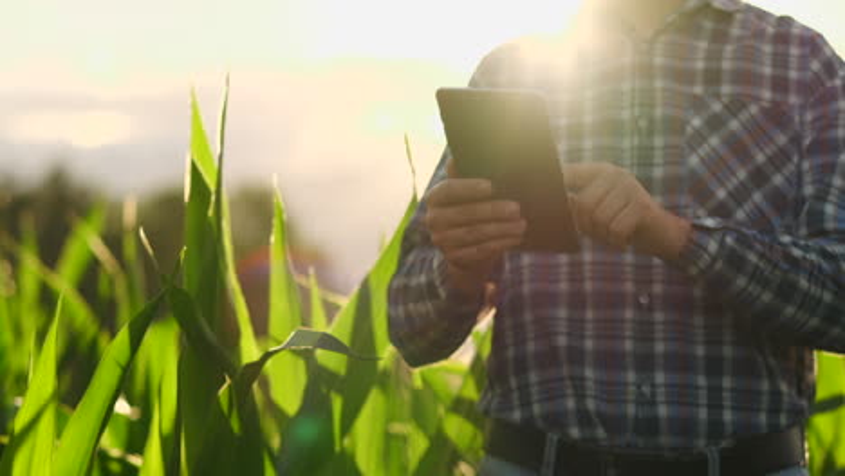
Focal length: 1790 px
how far away is the green corn leaf located at (x=228, y=247) from the camera in this shot
Measure in m. Use a full sentence. The camera's distance to the green corn leaf located at (x=228, y=247) comes out to 1.93 meters.
Does the spot at pixel (x=670, y=92) or the tablet computer located at (x=511, y=157) sit farther from the camera? Use a full sentence. Of the pair the spot at pixel (x=670, y=92) and the tablet computer located at (x=511, y=157), the one farther out is the spot at pixel (x=670, y=92).
Can you tell how far the spot at pixel (x=551, y=271) is from the camera (m)? Use a full sentence. The distance from the camera to the spot at pixel (x=551, y=271) is 2.11 meters.
Work out how far the spot at pixel (x=508, y=287) is from the camera's viewpoint. Measure in m. Use a full sentence. The estimated depth of the spot at pixel (x=508, y=287) from the camera is 2.14 meters.
